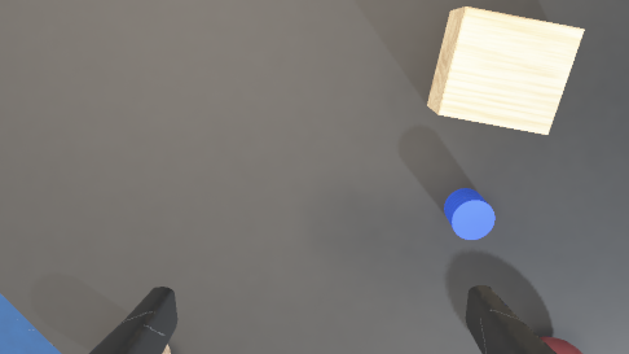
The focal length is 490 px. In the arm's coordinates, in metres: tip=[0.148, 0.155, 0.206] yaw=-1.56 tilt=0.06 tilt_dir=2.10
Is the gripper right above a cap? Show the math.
Cap: pixel (469, 214)
Spot straight below the gripper: (333, 174)
Error right in the picture ≈ 0.062 m
Error up in the picture ≈ -0.014 m
Picture right, in the arm's axes = (cos(yaw), sin(yaw)) = (cos(-1.56), sin(-1.56)) = (0.011, -1.000)
Picture up, in the arm's axes = (-sin(yaw), cos(yaw)) = (1.000, 0.011)
Move = error right × picture right + error up × picture up = 0.062 × (0.011, -1.000) + (-0.014) × (1.000, 0.011) = (-0.013, -0.062) m
Goal = tip + move = (0.148, 0.155) + (-0.013, -0.062) = (0.135, 0.093) m
Distance to move = √((-0.013)² + (-0.062)²) = 0.063 m
Lined up (within 0.02 m)? 0.063 ≥ 0.02, so no
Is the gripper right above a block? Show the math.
Block: pixel (502, 69)
Spot straight below the gripper: (333, 174)
Error right in the picture ≈ 0.066 m
Error up in the picture ≈ 0.050 m
Picture right, in the arm's axes = (cos(yaw), sin(yaw)) = (cos(-1.56), sin(-1.56)) = (0.011, -1.000)
Picture up, in the arm's axes = (-sin(yaw), cos(yaw)) = (1.000, 0.011)
Move = error right × picture right + error up × picture up = 0.066 × (0.011, -1.000) + 0.050 × (1.000, 0.011) = (0.051, -0.065) m
Goal = tip + move = (0.148, 0.155) + (0.051, -0.065) = (0.199, 0.090) m
Distance to move = √(0.051² + (-0.065)²) = 0.083 m
Lined up (within 0.02 m)? 0.083 ≥ 0.02, so no
